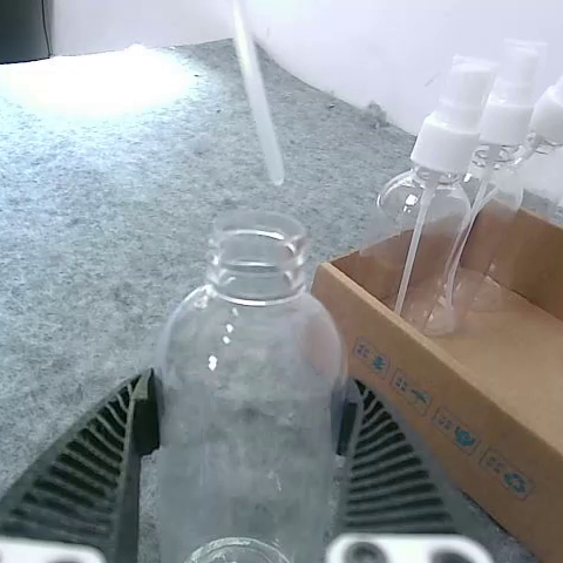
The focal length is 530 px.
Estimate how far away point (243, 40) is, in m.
0.72
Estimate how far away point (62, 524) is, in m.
0.08
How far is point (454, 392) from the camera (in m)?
0.21
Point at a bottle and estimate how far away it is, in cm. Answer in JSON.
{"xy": [422, 204], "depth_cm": 23.1}
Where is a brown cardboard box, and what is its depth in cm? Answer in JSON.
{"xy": [486, 392], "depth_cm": 20.1}
